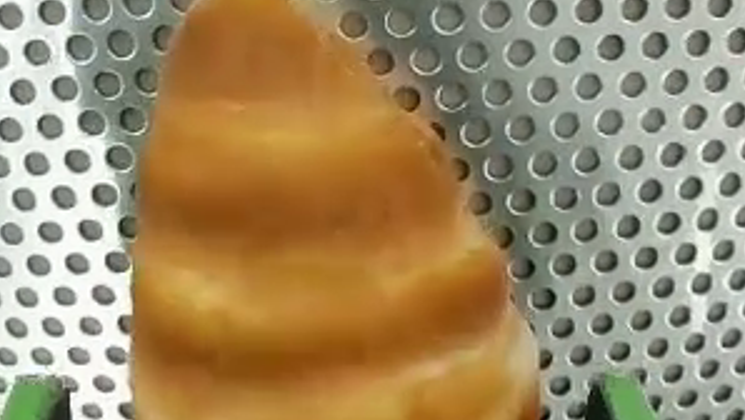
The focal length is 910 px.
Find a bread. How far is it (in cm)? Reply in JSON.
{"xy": [333, 351], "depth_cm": 12.7}
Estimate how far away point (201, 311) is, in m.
0.13
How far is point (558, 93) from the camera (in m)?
0.15
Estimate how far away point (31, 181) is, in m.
0.16
